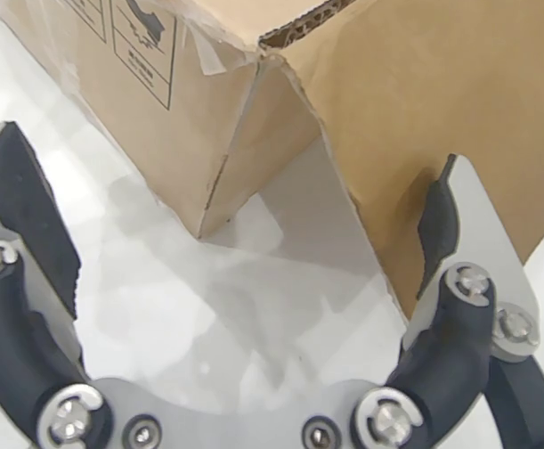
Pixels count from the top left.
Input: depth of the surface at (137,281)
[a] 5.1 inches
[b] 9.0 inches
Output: b
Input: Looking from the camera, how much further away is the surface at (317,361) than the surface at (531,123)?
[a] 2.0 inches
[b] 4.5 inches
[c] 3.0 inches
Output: c
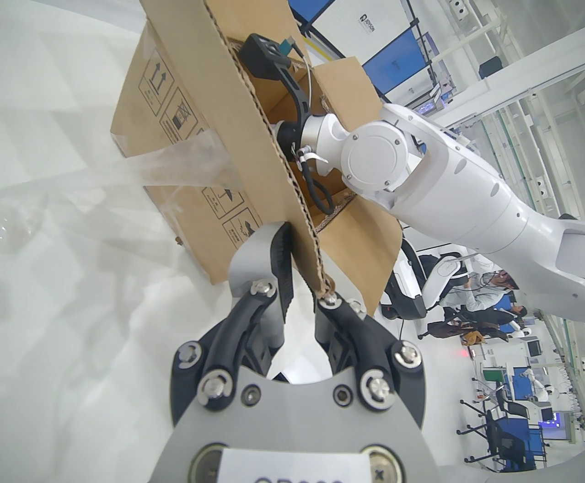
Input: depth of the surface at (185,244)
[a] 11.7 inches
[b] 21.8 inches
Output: a
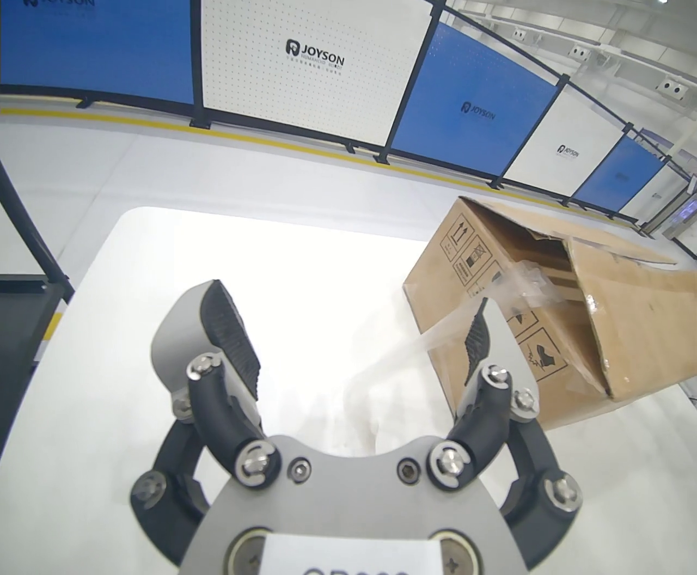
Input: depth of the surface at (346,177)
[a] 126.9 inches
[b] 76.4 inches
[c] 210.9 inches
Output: b
